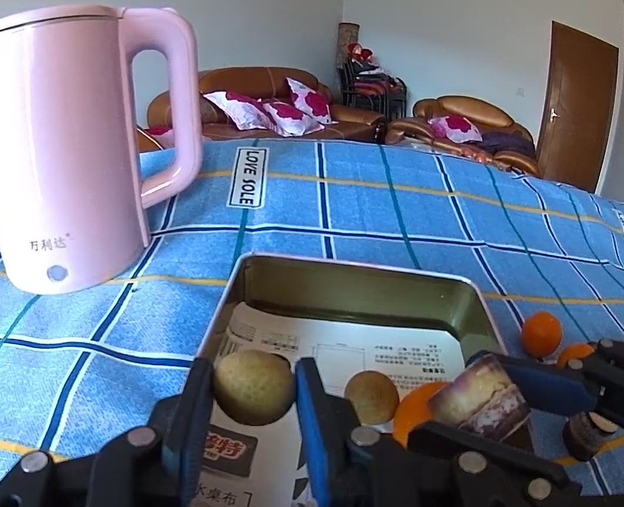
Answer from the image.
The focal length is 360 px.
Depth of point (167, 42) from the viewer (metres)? around 0.223 metres
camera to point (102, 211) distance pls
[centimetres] around 23.1 centimetres
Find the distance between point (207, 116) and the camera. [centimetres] around 213.1 centimetres
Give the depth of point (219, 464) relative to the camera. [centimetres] around 13.4 centimetres
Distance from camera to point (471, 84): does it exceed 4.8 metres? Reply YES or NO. NO
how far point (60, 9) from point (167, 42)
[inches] around 3.5 inches
